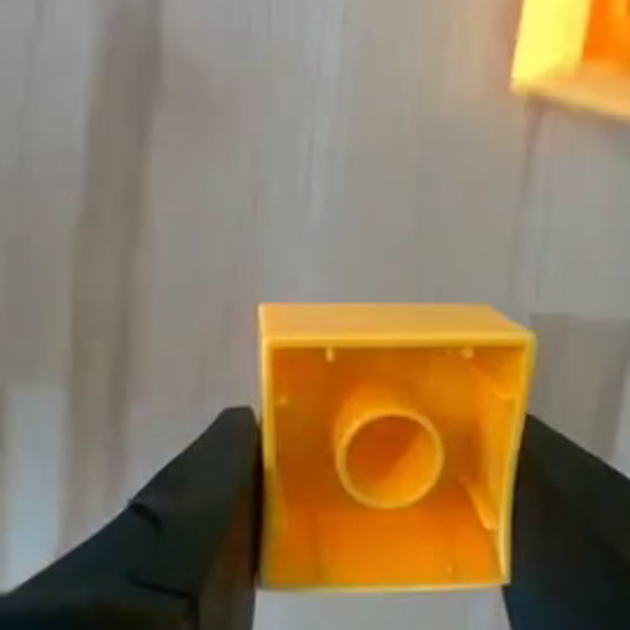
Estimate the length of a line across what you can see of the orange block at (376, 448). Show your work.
Physical size: about 3.0 cm
Edge pixels: (263, 448), (516, 448)
Size in the image = 516 - 263 = 253 px
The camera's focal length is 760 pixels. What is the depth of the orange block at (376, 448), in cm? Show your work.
Depth = focal length * physical size / size in the image = 760 * 3.0 / 253 = 9.0 cm
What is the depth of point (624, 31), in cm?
13.7
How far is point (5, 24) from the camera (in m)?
0.122
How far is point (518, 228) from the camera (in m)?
0.159
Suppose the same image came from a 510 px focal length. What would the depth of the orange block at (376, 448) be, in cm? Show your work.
Depth = focal length * physical size / size in the image = 510 * 3.0 / 253 = 6.0 cm
